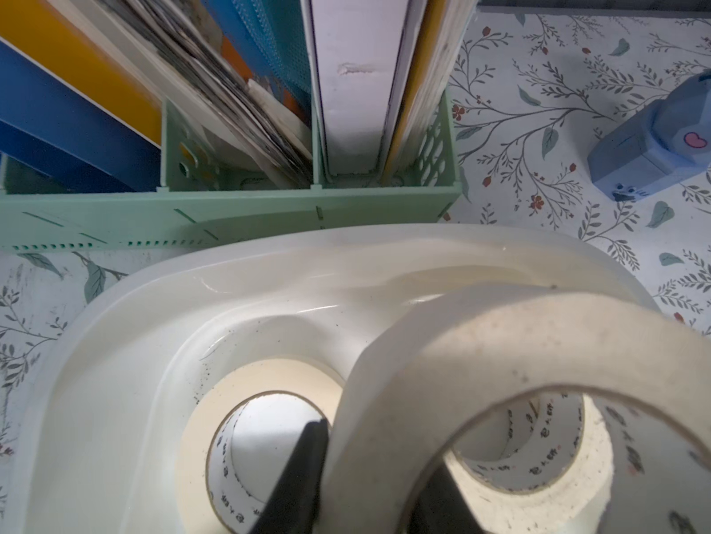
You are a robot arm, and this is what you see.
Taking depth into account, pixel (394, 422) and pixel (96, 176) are 24 cm apart.
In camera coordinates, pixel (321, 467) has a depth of 7 cm.
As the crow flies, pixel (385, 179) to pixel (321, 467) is 21 cm.
